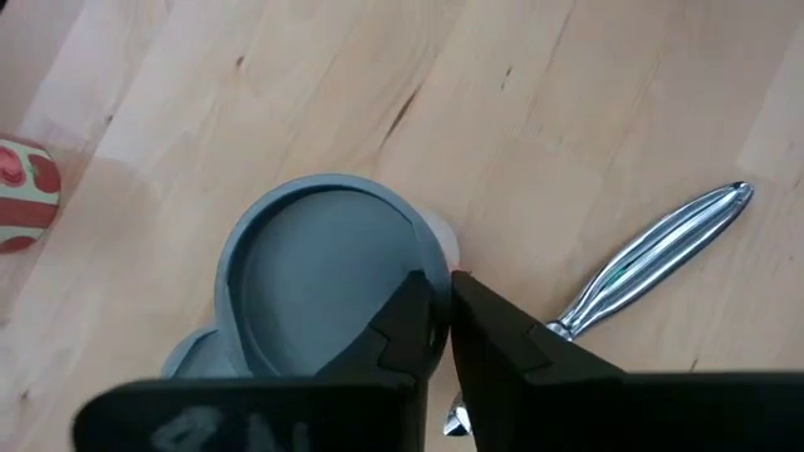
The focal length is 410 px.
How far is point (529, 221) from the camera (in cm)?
18.6
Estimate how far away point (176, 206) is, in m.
0.203
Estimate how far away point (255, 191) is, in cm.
20.0
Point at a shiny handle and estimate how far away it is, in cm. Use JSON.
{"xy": [653, 256], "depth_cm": 17.2}
